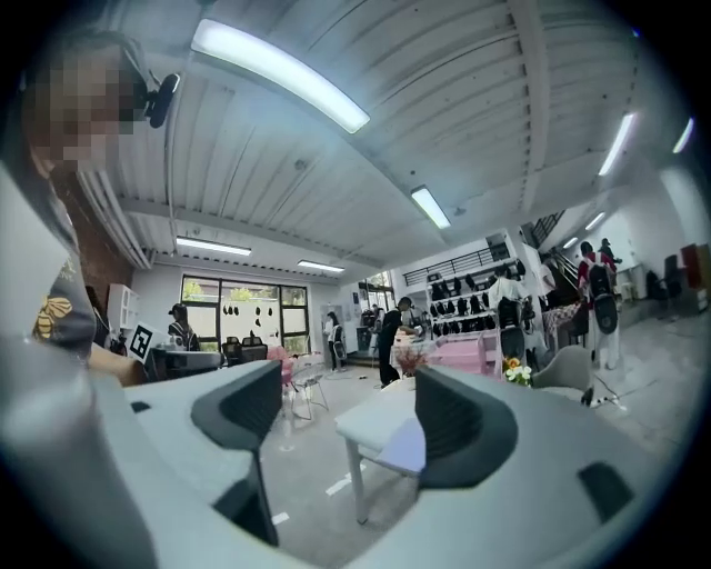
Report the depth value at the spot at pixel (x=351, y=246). About 3.63 m
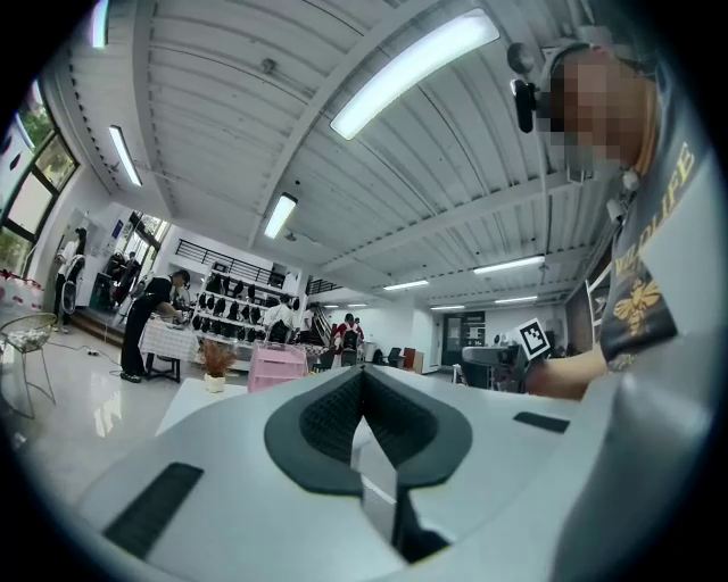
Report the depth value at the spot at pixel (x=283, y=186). About 1.97 m
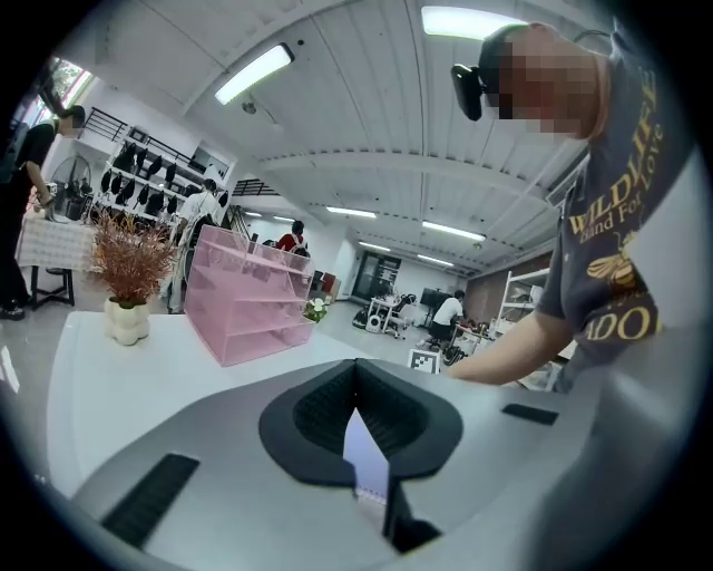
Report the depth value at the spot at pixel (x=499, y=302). About 3.53 m
